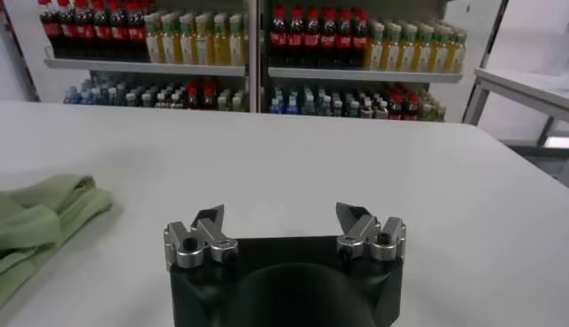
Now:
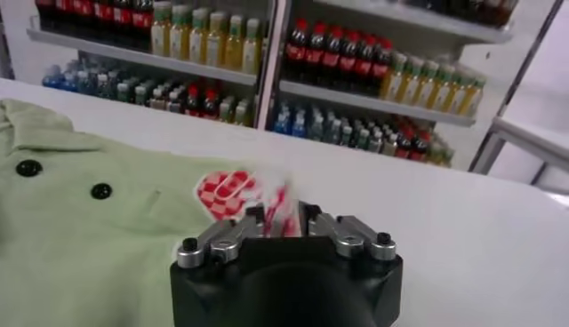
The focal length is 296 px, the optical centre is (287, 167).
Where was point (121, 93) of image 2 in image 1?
[130, 102]
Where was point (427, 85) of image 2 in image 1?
[408, 49]
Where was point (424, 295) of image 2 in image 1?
[324, 202]
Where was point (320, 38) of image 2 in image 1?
[299, 21]
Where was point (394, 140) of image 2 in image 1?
[384, 107]
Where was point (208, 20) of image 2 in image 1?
[194, 23]
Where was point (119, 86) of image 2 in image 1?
[128, 96]
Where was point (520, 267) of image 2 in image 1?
[416, 181]
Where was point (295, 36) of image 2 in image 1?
[276, 24]
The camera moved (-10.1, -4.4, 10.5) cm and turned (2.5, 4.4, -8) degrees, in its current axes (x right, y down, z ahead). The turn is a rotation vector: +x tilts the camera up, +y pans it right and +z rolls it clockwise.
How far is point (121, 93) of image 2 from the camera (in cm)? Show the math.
Same point in image 1: (130, 102)
Lens distortion: small
Corrected for the turn = (130, 102) rotated by (-2.5, -4.4, 8) degrees = (112, 89)
Parallax in x = 112 - 121 = -9 px, too small to triangulate
Estimated depth: about 123.8 cm
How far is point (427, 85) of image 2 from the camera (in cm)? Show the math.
Same point in image 1: (408, 49)
Lens distortion: small
Corrected for the turn = (408, 49) rotated by (-2.5, -4.4, 8) degrees = (394, 82)
Parallax in x = 394 - 427 = -33 px
Pixels from centre = 394 - 287 = 107 px
Depth = (focal length * move right - pixels from centre * move ahead) / parallax = (296 * (-10.1) - 107 * 10.5) / (-33) = (-2989.6 - 1123.5) / (-33) = -4113.1 / (-33) = 124.6 cm
